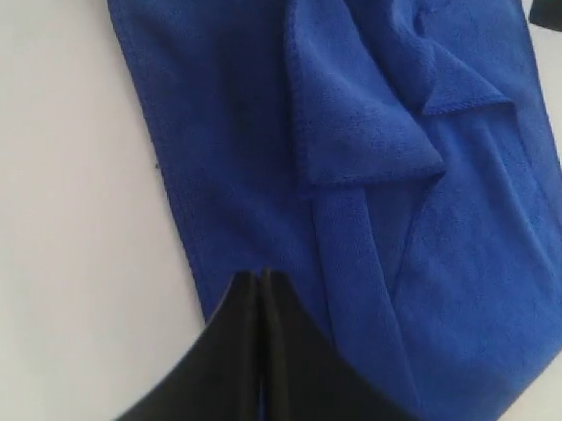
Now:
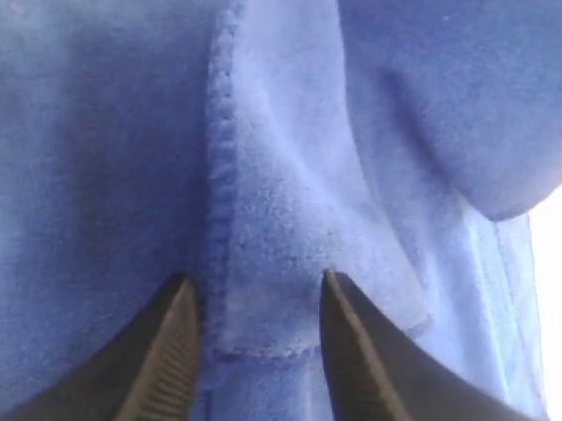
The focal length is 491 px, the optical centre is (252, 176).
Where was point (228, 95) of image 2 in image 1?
[294, 48]
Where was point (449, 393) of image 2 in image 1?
on the gripper
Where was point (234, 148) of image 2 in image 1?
[301, 73]
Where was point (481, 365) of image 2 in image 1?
[501, 207]
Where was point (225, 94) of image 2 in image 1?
[293, 48]
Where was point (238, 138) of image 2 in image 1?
[302, 68]
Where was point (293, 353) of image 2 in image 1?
[347, 180]
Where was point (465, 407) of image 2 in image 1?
on the gripper
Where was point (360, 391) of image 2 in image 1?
on the gripper
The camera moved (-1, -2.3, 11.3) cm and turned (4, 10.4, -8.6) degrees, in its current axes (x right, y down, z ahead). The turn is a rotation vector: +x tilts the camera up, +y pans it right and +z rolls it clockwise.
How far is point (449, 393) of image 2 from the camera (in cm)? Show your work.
In image 1: it moves with the camera, so can't triangulate
Depth ≈ 7.0 cm
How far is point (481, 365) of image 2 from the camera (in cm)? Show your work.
In image 1: (501, 207)
Lens distortion: small
Without the rotation = (501, 207) rotated by (-4, -10.4, 8.6) degrees = (390, 267)
Parallax in y = 267 - 365 = -98 px
Pixels from centre = 267 - 176 = 91 px
Depth = (focal length * move down - pixels from centre * move ahead) / parallax = (491 * (-2.3) - 91 * 11.3) / (-98) = (-1129.3 - 1028.3) / (-98) = -2157.6 / (-98) = 22.0 cm
